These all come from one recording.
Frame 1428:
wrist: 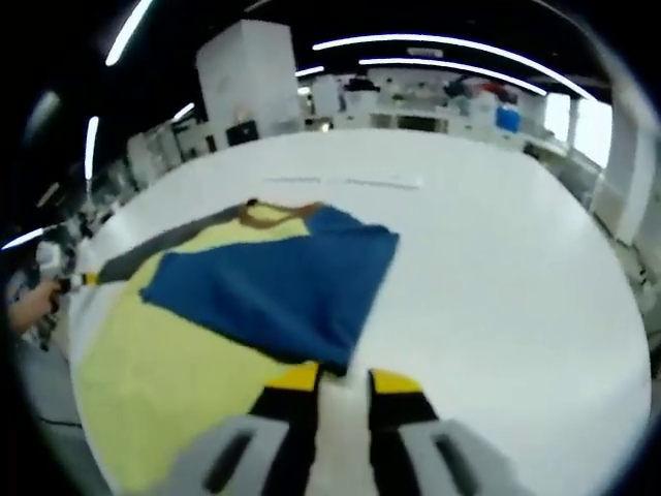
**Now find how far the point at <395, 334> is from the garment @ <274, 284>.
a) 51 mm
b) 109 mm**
b)

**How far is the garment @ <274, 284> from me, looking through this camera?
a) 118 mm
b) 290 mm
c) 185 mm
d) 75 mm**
c)

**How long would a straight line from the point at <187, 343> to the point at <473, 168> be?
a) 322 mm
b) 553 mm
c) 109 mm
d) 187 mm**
b)

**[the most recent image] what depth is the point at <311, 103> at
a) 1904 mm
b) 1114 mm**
a)

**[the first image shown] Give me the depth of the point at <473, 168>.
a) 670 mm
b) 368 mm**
b)

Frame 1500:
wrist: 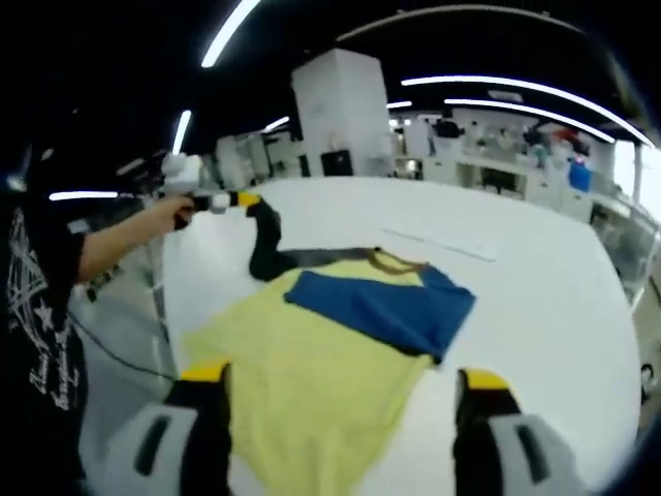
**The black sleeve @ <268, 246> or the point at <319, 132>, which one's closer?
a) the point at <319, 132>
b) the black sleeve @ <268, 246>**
b)

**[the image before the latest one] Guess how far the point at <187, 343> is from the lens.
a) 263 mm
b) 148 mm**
b)

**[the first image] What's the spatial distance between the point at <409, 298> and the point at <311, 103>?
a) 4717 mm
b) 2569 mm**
b)

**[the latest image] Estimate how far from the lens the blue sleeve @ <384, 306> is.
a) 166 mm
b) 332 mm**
b)

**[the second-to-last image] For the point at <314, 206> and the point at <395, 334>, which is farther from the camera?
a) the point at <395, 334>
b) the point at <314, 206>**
b)

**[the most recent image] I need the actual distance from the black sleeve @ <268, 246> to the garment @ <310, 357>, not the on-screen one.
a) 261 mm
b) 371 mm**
a)

